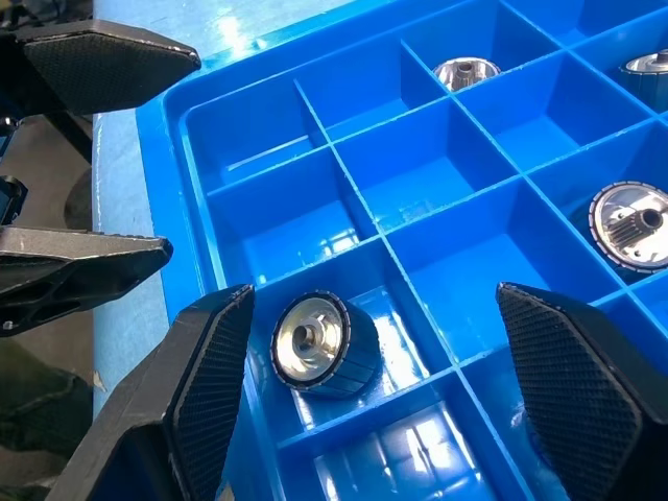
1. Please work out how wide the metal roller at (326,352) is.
3.8 cm.
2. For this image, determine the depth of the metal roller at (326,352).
13.6 cm.
